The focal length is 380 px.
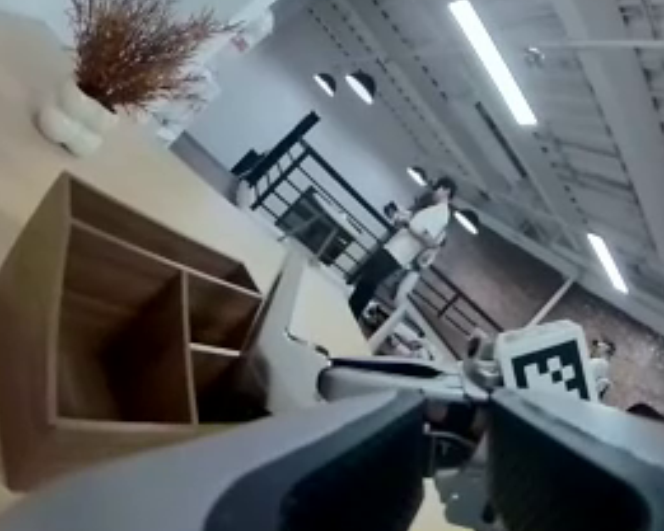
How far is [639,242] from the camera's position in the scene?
342.5 centimetres

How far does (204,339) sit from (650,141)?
296.4 centimetres

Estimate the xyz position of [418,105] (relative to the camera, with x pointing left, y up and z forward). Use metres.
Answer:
(-0.953, 1.895, 4.216)

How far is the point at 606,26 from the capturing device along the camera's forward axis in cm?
154.0

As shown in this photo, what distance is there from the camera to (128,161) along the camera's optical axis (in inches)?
26.28

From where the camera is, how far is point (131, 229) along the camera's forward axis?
1.040ft

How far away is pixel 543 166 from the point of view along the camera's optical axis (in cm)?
372.9

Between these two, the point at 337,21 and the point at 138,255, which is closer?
the point at 138,255

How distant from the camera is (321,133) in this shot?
450.2 centimetres

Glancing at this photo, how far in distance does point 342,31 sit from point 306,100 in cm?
96.8

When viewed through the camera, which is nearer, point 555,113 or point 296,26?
point 555,113

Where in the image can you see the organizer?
(69, 344)

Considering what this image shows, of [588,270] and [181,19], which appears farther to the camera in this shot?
[588,270]

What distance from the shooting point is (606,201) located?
3.502 metres

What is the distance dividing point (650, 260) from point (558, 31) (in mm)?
2588

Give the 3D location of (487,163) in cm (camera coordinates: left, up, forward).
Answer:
(-179.3, 119.5, 415.9)

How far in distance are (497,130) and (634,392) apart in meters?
3.389

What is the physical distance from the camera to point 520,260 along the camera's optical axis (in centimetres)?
437.4
